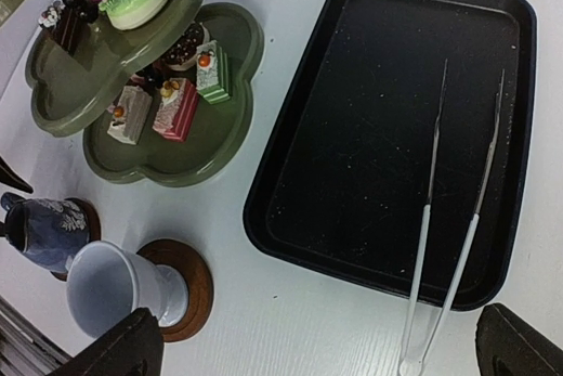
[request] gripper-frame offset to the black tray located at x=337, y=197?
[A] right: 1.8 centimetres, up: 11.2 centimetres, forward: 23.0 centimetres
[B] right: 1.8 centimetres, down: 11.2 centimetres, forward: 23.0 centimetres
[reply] [B]
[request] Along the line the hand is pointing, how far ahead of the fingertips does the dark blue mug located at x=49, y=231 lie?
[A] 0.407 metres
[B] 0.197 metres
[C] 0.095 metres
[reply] [B]
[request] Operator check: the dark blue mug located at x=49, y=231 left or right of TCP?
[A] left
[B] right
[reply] [A]
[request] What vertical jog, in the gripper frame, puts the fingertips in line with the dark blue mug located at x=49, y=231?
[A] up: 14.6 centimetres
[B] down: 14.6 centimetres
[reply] [B]
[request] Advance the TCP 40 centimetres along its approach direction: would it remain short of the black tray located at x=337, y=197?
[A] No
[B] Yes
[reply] [A]
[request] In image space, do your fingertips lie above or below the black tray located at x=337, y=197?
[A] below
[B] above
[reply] [A]
